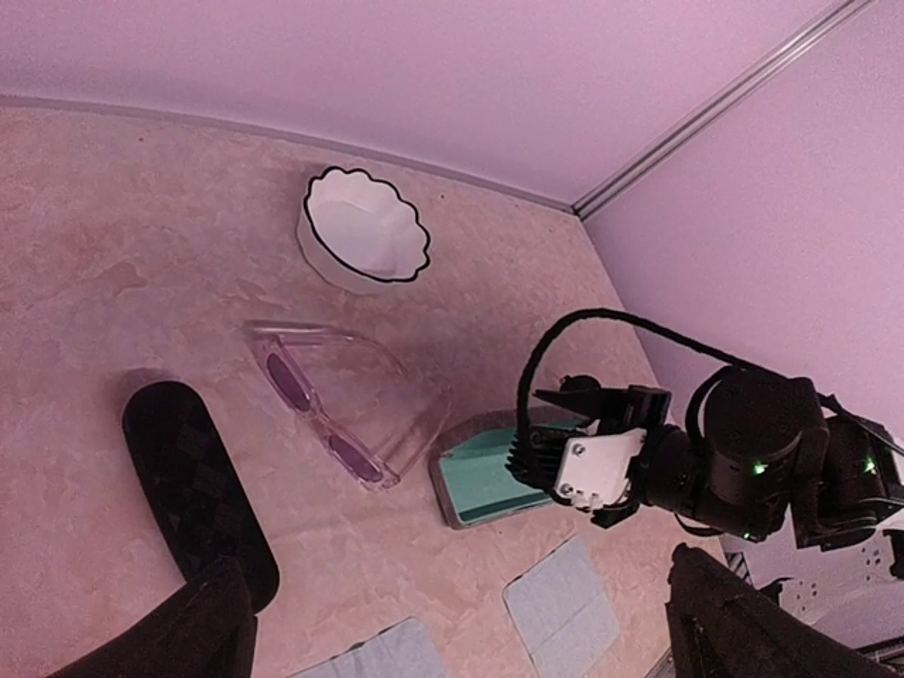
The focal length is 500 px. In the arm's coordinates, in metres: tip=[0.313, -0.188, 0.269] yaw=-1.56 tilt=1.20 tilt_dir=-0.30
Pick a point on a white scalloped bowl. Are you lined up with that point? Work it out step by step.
White scalloped bowl: at (362, 236)
Where the gripper would land if it went straight down: (208, 613)
Offset right in the picture ≈ 0.071 m
Offset up in the picture ≈ 0.371 m
Picture right, in the arm's axes = (cos(yaw), sin(yaw)) = (cos(-1.56), sin(-1.56)) = (0.011, -1.000)
Picture up, in the arm's axes = (-sin(yaw), cos(yaw)) = (1.000, 0.011)
Move = offset right * picture right + offset up * picture up = 0.071 * (0.011, -1.000) + 0.371 * (1.000, 0.011) = (0.372, -0.067) m
New position = tip + move = (0.313, -0.188) + (0.372, -0.067) = (0.685, -0.255) m
Length of the move = sqrt(0.372^2 + (-0.067)^2) = 0.378 m
Lined up (within 0.02 m)? 0.378 >= 0.02, so no
